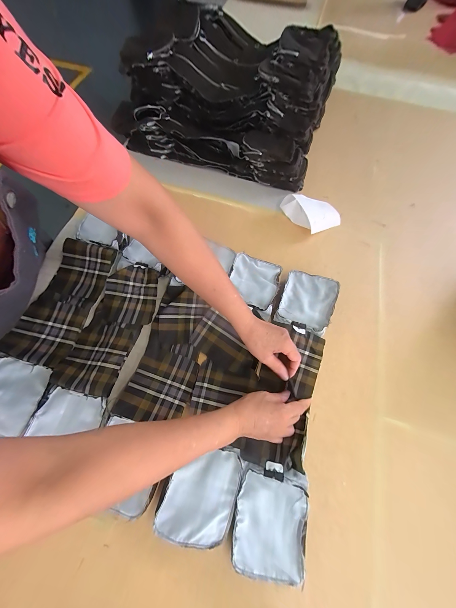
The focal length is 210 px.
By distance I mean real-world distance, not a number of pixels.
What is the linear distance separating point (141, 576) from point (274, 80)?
3.247 feet

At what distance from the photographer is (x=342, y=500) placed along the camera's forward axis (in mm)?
356

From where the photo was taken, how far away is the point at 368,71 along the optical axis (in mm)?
691

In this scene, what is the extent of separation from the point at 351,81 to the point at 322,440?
113.8cm

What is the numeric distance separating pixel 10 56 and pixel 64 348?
414mm

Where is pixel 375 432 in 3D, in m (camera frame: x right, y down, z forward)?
(0.274, 0.238, 0.393)

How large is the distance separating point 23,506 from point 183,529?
0.250 m

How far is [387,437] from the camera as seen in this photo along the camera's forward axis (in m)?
0.389

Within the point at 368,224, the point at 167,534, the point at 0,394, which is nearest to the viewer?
the point at 167,534

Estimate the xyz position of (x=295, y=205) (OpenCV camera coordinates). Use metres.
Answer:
(0.169, -0.248, 0.530)

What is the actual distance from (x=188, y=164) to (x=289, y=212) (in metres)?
0.327

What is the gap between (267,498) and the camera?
0.342m

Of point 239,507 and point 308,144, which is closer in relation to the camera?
point 239,507

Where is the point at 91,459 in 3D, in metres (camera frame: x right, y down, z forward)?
(-0.142, 0.162, 0.220)

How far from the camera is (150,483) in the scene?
0.243 meters

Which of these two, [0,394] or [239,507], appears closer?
[239,507]

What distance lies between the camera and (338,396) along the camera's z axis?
42.2 cm

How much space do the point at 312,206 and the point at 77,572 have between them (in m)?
0.821

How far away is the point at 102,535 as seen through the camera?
333mm

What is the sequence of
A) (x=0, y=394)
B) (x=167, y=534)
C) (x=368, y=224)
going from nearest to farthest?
1. (x=167, y=534)
2. (x=0, y=394)
3. (x=368, y=224)

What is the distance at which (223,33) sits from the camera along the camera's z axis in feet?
1.940

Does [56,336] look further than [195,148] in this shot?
No

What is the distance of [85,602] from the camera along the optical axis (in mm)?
305
